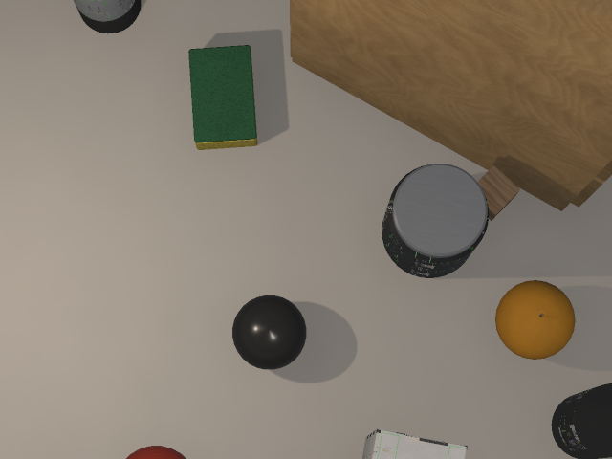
[INFO] the jar at x=434, y=220 ↔ the spot at pixel x=461, y=432 distance: 0.2 m
[INFO] point-to-point distance the sponge at x=223, y=98–the block at x=497, y=190: 0.3 m
[INFO] Distance (the spot at pixel x=123, y=15, the ball at x=269, y=332): 0.3 m
[INFO] est. distance the spot at pixel x=467, y=439 to the spot at pixel x=431, y=249: 0.2 m
